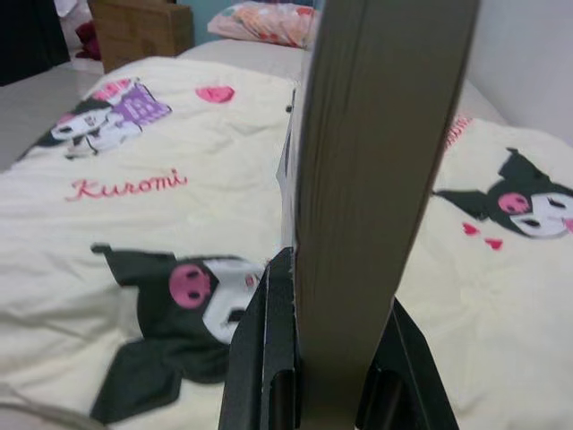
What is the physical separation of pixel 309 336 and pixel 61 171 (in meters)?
0.539

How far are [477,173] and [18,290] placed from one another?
1.981ft

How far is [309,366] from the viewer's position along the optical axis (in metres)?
0.066

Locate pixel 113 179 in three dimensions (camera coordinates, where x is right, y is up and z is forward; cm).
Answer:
(-23.4, 4.8, 48.6)

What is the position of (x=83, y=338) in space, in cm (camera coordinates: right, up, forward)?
(-18.5, -10.9, 33.1)

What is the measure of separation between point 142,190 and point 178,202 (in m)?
0.052

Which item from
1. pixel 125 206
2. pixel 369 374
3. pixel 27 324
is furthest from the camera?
pixel 125 206

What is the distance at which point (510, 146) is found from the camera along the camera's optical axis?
62.1cm

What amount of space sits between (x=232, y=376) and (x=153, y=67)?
80.2cm

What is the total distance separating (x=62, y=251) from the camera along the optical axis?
1.247ft

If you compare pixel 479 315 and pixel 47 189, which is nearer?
pixel 479 315

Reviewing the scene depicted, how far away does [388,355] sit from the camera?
68 mm

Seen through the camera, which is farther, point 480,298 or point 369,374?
point 480,298

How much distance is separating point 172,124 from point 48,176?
0.195m

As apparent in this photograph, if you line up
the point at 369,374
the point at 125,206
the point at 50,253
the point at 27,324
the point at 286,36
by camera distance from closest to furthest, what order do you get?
the point at 369,374, the point at 27,324, the point at 50,253, the point at 125,206, the point at 286,36

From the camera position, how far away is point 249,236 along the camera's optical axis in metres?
0.434

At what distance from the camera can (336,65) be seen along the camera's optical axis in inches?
1.88

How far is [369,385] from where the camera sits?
0.068 metres

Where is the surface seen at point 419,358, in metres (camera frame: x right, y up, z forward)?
(0.024, -0.026, 0.068)

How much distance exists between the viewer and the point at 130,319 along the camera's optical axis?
341 millimetres

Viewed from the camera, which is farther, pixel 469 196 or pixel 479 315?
pixel 469 196

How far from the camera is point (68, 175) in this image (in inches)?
19.24

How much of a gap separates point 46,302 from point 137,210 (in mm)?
143
